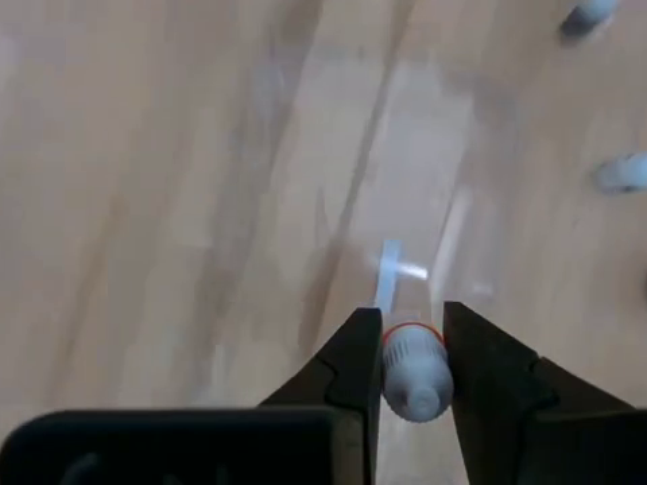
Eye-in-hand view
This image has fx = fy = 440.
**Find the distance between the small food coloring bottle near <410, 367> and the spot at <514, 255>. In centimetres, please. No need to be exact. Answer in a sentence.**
I get 18 centimetres.

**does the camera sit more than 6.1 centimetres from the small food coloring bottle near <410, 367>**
Yep

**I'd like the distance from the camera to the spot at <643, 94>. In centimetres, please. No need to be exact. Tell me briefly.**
Depth: 23 centimetres.

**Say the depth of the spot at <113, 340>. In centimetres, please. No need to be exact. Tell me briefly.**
23 centimetres or so.

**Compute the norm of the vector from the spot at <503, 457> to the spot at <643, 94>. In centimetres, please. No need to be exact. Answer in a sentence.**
That's roughly 26 centimetres.

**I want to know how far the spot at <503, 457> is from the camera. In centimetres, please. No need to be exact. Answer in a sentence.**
The depth is 6 centimetres.

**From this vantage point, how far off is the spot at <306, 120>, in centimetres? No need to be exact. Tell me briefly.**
Depth: 23 centimetres.

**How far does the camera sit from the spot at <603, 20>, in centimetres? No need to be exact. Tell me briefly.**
24 centimetres, roughly.

